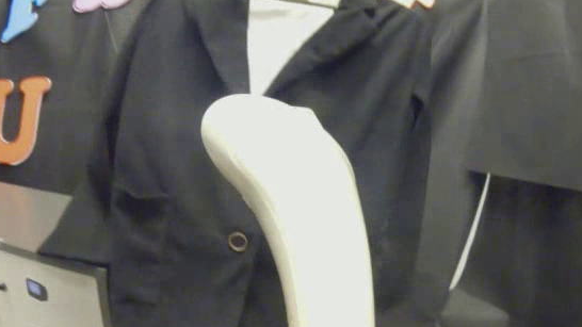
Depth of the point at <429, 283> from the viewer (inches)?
35.2
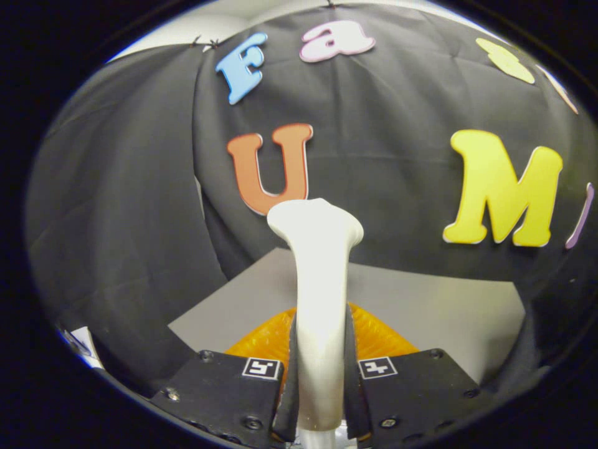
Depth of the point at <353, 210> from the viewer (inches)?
21.6
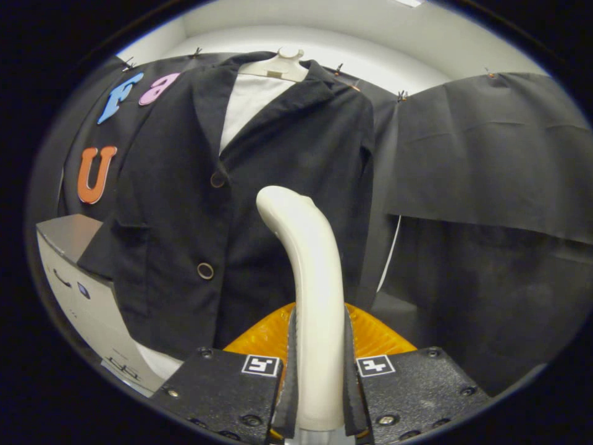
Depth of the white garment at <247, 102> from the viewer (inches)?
10.0
